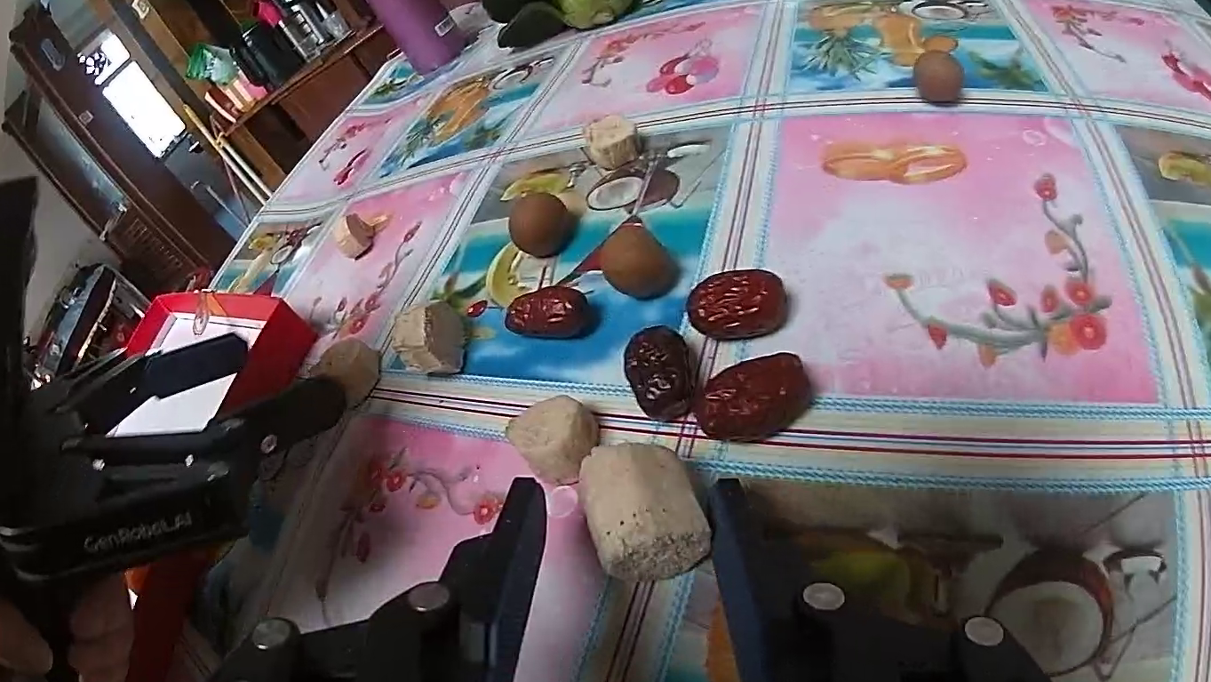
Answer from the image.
The wrinkled red date located at (748, 401), length end to end in centimetres?
approximately 2.9cm
Let's figure out how wide the wrinkled red date located at (748, 401) is. Use centimetres.
approximately 1.9cm
1cm of clearance, enough for the beige chunk located at (649, 529)?
no
How far is the beige chunk located at (649, 529) to the wrinkled red date located at (748, 401) in centimetres?
approximately 4.0cm
